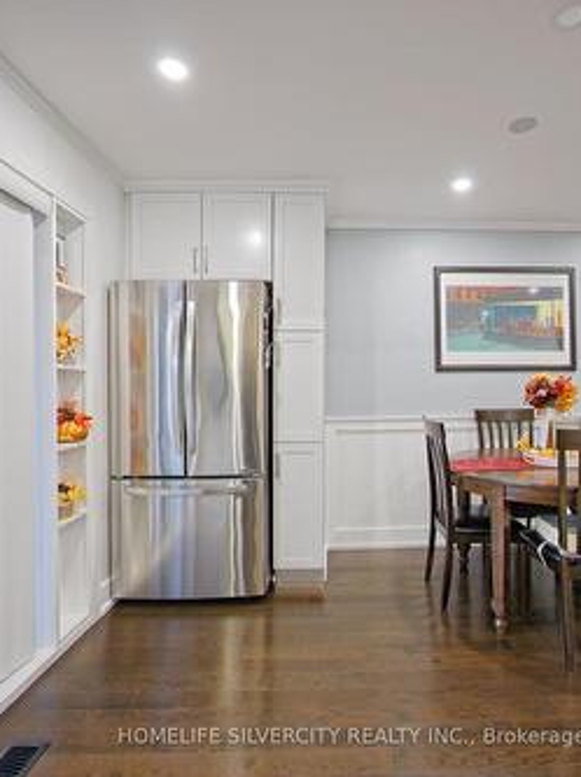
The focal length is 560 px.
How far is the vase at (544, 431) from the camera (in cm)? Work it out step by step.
Edge pixels: (546, 408), (542, 449)
Real size ≈ 23.5 cm
Size in the image = √((546 − 542)² + (449 − 408)²) = 41 px
Depth = focal length × real size / size in the image = 560 × 23.5 / 41 = 321.0 cm
